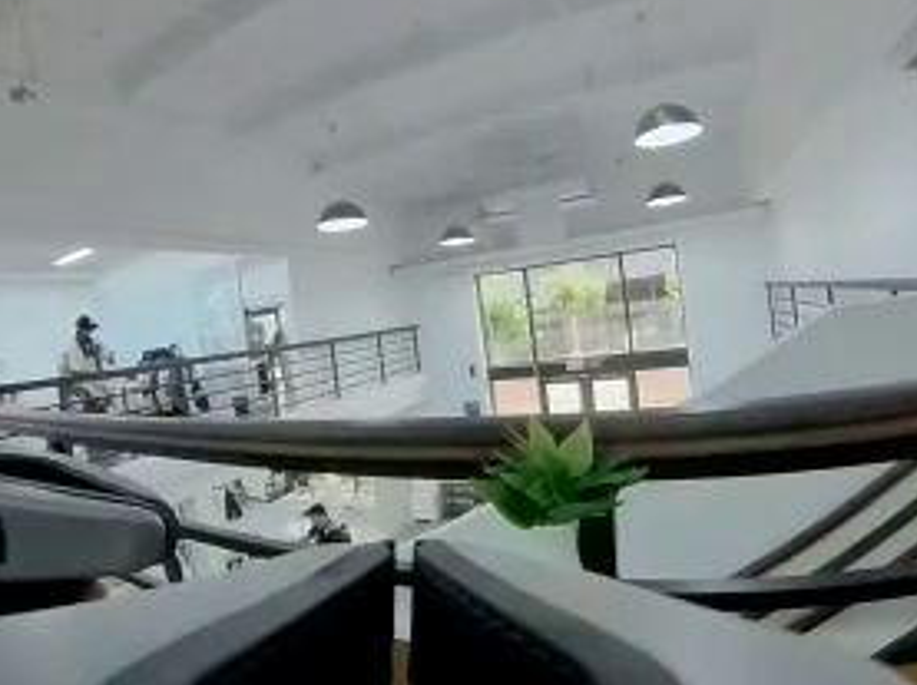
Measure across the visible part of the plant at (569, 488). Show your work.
Actual span ≈ 11.8 cm
Endpoints: (516, 443), (602, 517)
Span in pixels = sqrt((602 - 516)^2 + (517 - 443)^2) = 113 px
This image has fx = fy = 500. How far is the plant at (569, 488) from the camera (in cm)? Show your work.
Depth = focal length * actual span / span in pixels = 500 * 11.8 / 113 = 52.2 cm
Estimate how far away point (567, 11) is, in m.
3.927
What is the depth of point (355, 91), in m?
5.013
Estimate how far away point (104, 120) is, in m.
4.586
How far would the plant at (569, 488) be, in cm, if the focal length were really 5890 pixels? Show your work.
Depth = focal length * actual span / span in pixels = 5890 * 11.8 / 113 = 615.1 cm
